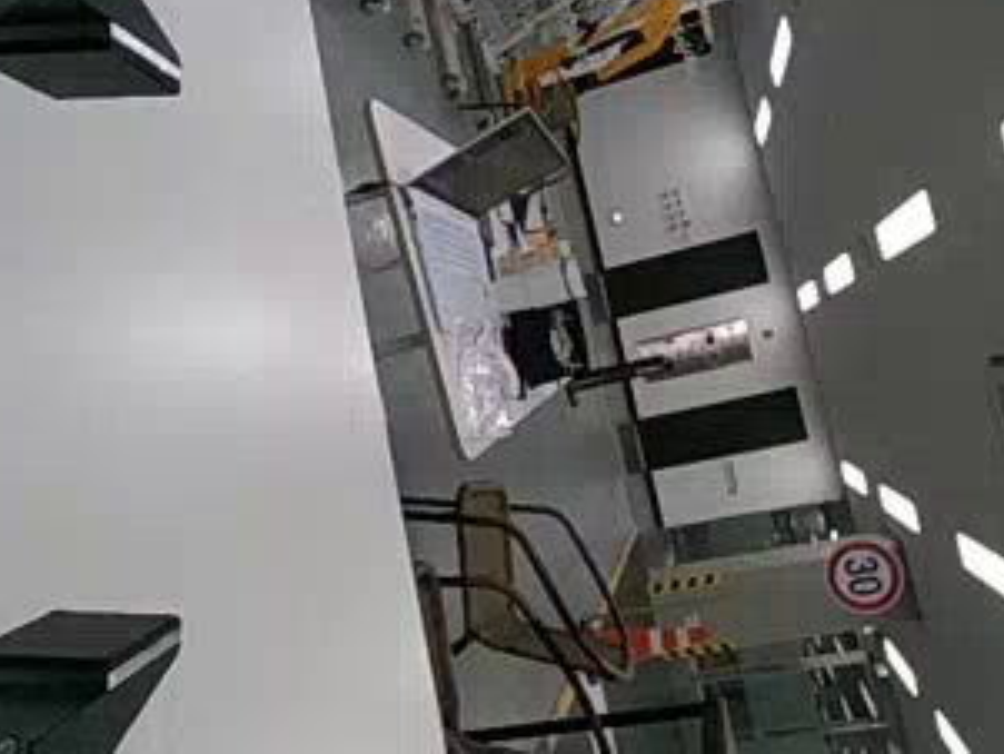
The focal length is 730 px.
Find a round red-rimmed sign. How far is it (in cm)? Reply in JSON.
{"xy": [865, 572], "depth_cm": 435.5}
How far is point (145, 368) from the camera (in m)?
0.39
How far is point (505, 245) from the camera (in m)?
1.78
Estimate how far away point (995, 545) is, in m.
4.62
